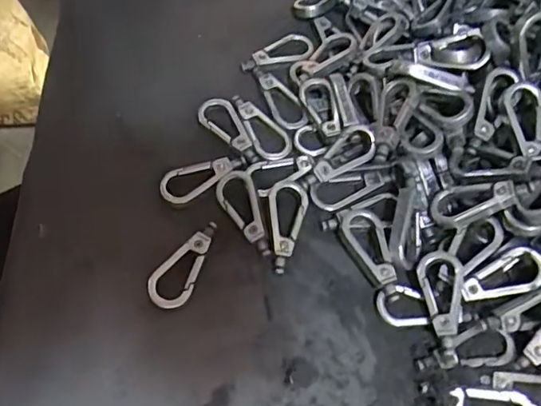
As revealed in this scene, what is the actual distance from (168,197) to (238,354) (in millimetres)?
67

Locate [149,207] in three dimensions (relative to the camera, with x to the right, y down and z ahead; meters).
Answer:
(-0.049, 0.002, 0.217)

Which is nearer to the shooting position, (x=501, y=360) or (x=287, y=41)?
(x=501, y=360)

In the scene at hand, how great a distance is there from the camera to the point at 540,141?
20.6 cm

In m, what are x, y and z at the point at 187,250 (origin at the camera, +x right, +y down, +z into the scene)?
(-0.031, 0.018, 0.203)

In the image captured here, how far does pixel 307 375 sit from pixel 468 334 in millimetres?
61

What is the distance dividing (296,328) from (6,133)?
3.366 feet

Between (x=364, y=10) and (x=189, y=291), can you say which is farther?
(x=364, y=10)

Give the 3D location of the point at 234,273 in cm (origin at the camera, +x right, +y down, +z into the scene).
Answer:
(-1.4, 2.7, 20.3)

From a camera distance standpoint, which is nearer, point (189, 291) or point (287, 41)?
point (189, 291)

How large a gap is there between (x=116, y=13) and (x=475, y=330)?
0.273 m

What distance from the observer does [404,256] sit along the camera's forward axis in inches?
8.05

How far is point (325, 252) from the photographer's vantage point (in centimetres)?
21.2

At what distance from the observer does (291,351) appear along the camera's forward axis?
193 mm

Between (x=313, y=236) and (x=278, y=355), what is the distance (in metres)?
0.048

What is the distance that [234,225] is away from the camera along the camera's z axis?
0.210 metres

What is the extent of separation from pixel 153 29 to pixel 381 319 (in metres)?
0.235

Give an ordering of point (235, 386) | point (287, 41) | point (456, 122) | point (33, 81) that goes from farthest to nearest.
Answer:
point (33, 81) → point (287, 41) → point (456, 122) → point (235, 386)

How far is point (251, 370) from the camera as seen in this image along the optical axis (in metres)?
0.188

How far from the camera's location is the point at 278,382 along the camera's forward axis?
0.612 ft

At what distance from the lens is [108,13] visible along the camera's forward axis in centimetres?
33.8

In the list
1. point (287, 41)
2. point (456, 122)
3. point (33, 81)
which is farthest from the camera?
point (33, 81)

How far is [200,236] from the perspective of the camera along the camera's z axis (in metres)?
0.204
